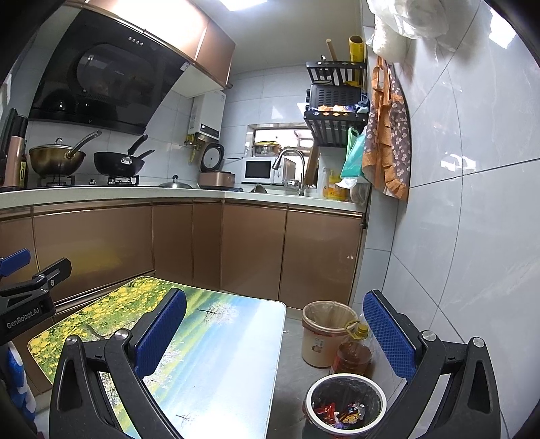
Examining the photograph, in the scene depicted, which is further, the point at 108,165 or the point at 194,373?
the point at 108,165

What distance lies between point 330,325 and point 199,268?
0.843 meters

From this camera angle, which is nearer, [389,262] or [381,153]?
[381,153]

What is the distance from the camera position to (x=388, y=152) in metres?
0.771

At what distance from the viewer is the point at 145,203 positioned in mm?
779

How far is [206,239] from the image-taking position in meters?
1.258

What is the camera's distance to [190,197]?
3.455ft

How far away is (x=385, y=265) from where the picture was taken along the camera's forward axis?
0.927 m

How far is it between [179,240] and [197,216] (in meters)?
0.189

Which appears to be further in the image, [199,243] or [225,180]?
[225,180]

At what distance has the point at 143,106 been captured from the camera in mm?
956

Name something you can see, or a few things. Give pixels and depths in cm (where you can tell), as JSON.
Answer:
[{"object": "oil bottle", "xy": [353, 353], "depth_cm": 70.2}, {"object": "small black-lined trash bin", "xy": [346, 405]}, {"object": "beige lined bin", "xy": [324, 333], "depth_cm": 80.2}, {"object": "tiled wall", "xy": [473, 236]}]

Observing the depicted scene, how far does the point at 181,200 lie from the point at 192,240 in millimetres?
252

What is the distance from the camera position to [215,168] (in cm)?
187.1

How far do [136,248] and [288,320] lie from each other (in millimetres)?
1028

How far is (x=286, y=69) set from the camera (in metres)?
1.653

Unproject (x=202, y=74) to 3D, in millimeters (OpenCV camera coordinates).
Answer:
(-516, -1101, 1103)

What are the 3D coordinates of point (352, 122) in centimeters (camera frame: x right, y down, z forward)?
(45.5, -62.8, 104.5)
